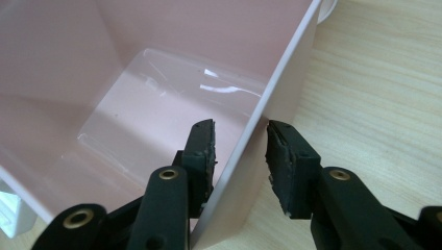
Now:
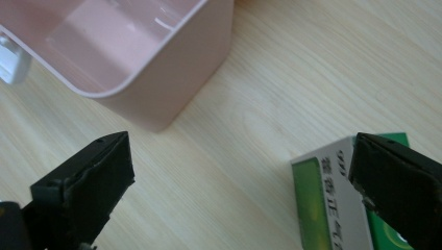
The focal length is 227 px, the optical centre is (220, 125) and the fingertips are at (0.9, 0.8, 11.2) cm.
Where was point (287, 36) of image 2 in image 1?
[367, 61]
